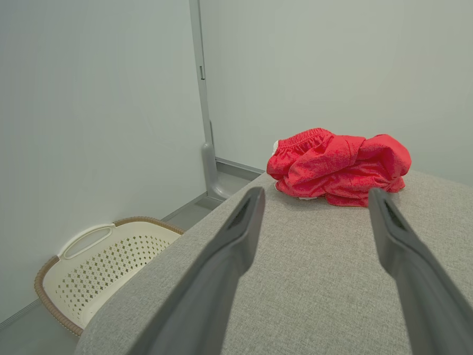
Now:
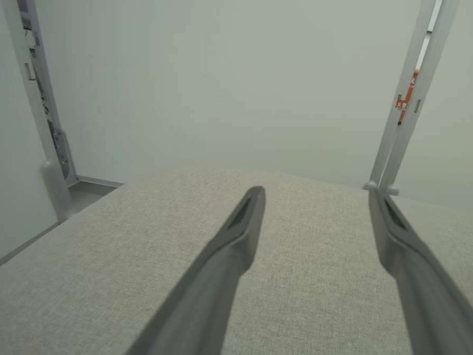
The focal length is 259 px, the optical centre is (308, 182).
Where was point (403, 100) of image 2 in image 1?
out of view
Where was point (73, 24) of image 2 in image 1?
[226, 35]
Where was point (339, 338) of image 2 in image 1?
out of view
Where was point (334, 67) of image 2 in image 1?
[455, 66]
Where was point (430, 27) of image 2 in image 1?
out of view
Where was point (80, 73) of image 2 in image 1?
[227, 75]
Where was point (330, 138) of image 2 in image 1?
[442, 136]
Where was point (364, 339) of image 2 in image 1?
out of view
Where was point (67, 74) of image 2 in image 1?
[217, 75]
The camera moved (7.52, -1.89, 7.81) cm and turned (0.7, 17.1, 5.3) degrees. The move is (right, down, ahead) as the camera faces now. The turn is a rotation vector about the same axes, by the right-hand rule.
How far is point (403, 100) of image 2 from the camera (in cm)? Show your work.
In image 1: out of view, so can't triangulate
Depth ~ 68.7 cm
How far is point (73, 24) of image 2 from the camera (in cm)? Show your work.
In image 1: (226, 35)
Lens distortion: too large to triangulate
Depth ~ 64.9 cm
